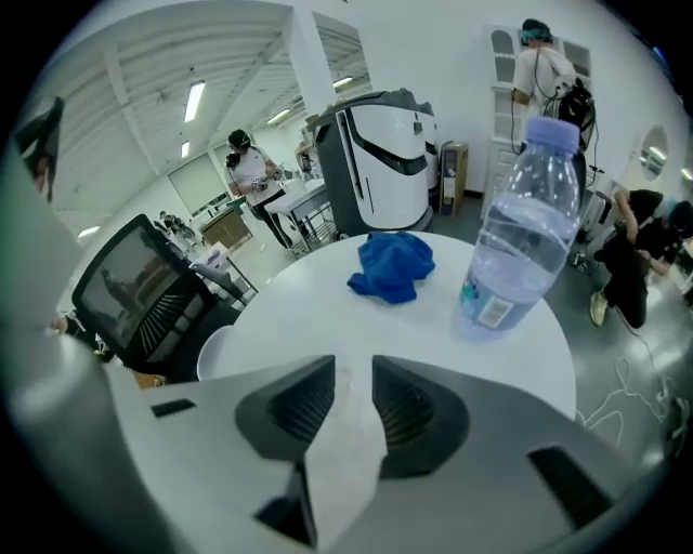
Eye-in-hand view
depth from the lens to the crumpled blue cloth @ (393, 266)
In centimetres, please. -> 19.7
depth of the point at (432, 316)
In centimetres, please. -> 17.7
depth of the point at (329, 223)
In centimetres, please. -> 204.3
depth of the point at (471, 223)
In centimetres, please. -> 127.9
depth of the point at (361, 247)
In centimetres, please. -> 27.5
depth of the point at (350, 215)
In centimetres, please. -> 117.3
